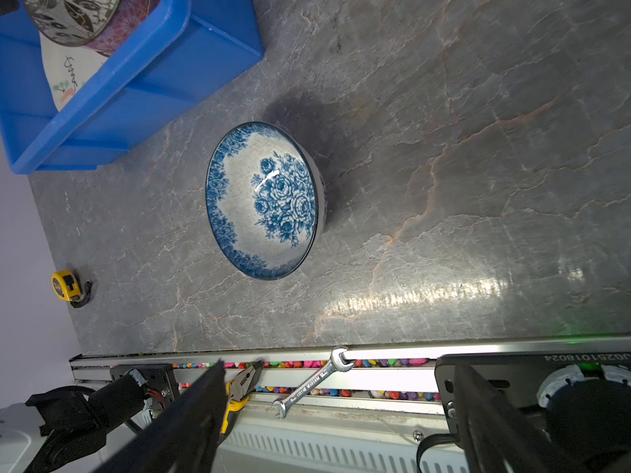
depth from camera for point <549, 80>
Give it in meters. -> approx. 0.148 meters
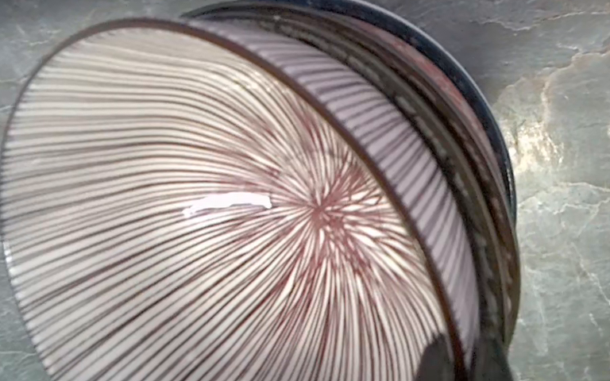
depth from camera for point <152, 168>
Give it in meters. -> approx. 0.156 meters
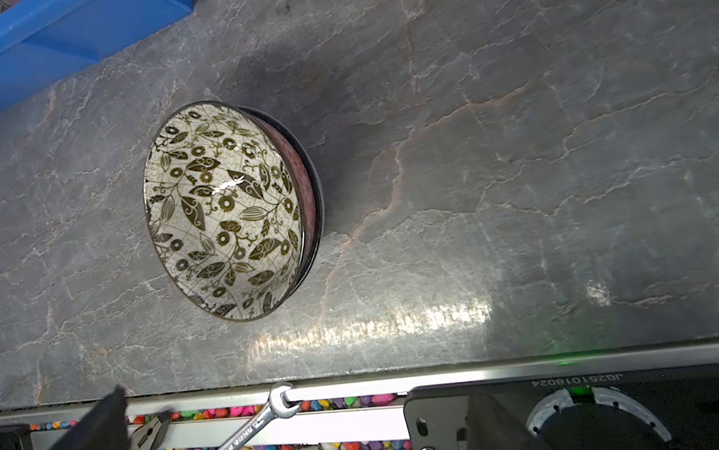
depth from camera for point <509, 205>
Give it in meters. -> approx. 0.248 meters
